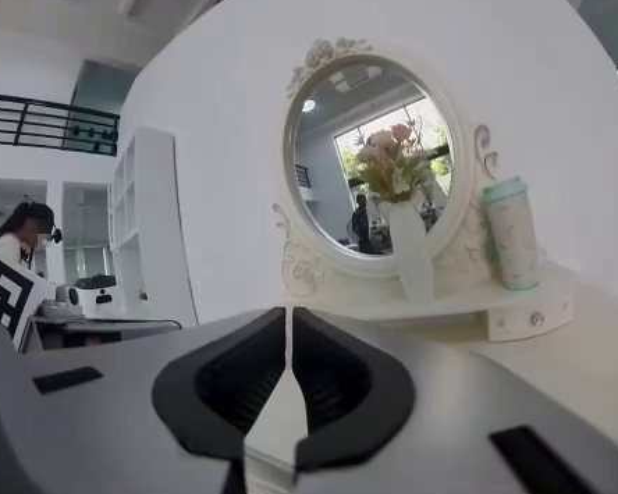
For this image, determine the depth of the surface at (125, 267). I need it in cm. That's 129.9 cm.
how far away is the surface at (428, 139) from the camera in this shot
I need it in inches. It's about 16.8 in away.
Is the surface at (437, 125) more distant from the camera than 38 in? No.
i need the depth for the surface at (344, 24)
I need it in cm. Depth: 43.3 cm.
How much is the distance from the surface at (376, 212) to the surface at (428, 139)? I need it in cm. ~22.0 cm
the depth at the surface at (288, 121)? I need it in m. Close to 0.593 m.
